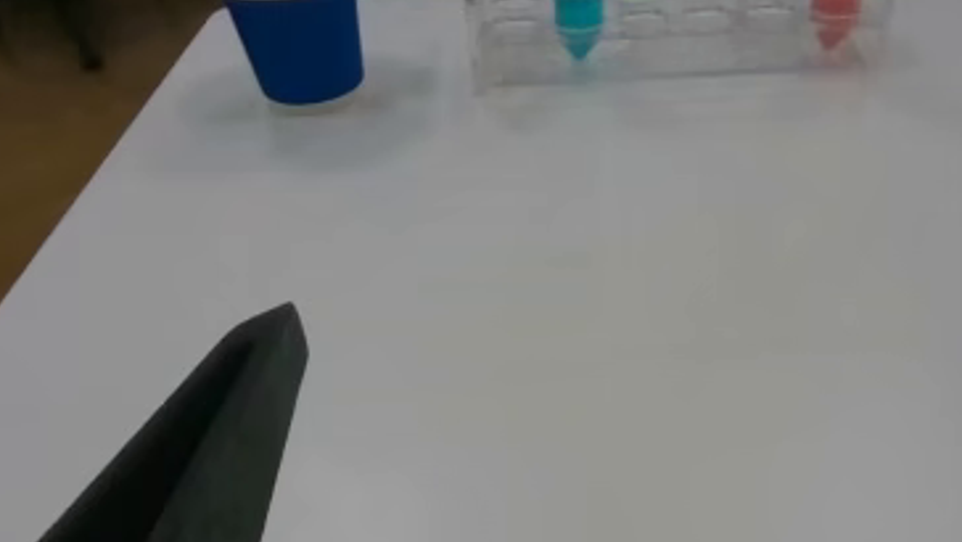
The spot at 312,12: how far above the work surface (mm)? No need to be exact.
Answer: 58
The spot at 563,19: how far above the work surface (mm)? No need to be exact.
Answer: 37
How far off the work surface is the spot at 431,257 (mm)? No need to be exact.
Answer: 0
